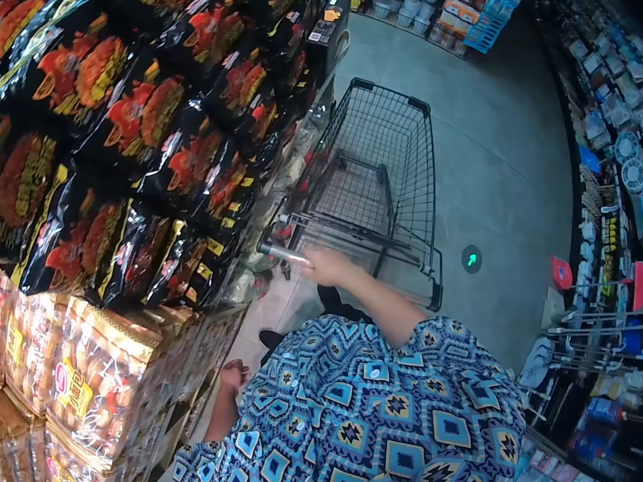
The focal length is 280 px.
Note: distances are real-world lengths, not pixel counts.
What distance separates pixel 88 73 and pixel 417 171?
1.004 metres

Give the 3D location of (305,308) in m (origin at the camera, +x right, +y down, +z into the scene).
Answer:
(-0.081, 0.362, 1.449)

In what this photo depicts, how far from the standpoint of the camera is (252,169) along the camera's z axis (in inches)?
25.99

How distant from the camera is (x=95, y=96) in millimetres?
228

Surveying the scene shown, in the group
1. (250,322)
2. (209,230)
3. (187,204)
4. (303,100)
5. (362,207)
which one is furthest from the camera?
(250,322)

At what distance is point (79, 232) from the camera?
0.257 m

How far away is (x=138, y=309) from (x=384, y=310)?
19.36 inches

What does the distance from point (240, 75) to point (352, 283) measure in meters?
0.468

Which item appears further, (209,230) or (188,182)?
(209,230)

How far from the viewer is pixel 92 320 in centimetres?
32.1

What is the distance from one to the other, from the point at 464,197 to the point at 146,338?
5.967 ft

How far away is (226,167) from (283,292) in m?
0.989

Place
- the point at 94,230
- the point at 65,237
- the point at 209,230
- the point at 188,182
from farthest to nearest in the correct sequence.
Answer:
the point at 209,230 → the point at 188,182 → the point at 94,230 → the point at 65,237

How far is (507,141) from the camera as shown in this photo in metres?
1.749

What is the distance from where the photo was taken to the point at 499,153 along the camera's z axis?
5.563ft

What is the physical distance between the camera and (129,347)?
13.22 inches

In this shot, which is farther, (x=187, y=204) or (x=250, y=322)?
(x=250, y=322)

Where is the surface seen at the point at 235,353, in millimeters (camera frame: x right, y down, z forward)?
(-437, 592, 1313)

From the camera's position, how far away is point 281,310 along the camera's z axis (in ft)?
4.644

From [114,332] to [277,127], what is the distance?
61.7cm

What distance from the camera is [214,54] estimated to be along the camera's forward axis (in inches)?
14.62

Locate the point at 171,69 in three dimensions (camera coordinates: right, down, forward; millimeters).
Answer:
(-220, -273, 320)
